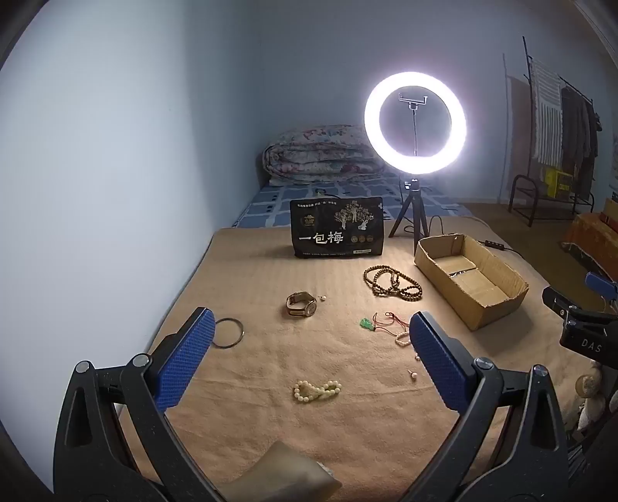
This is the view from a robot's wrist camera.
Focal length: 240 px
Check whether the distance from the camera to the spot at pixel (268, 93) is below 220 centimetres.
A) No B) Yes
B
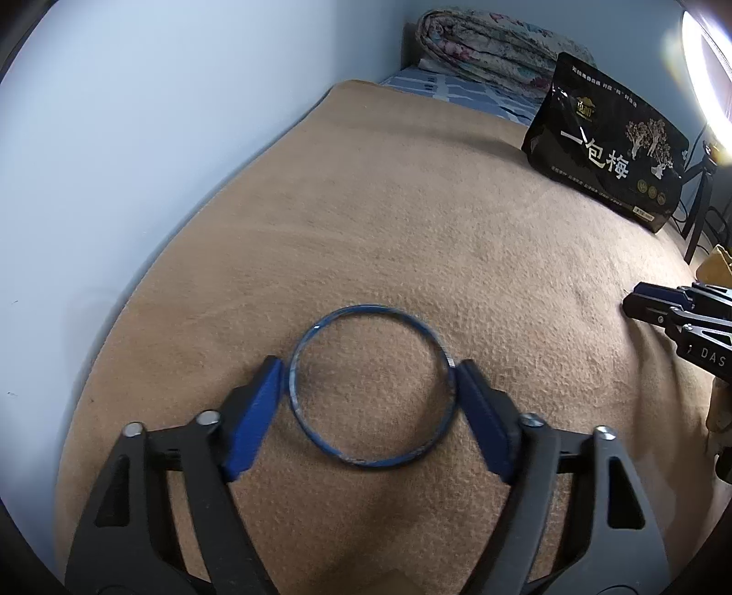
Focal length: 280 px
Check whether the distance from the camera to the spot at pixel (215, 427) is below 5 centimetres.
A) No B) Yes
A
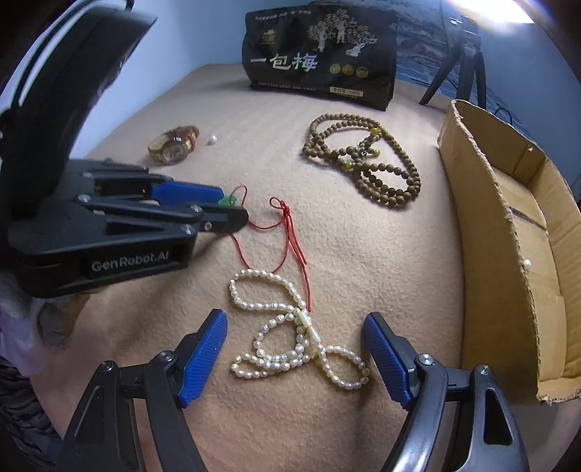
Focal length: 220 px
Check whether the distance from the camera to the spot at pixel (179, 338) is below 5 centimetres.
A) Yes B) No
B
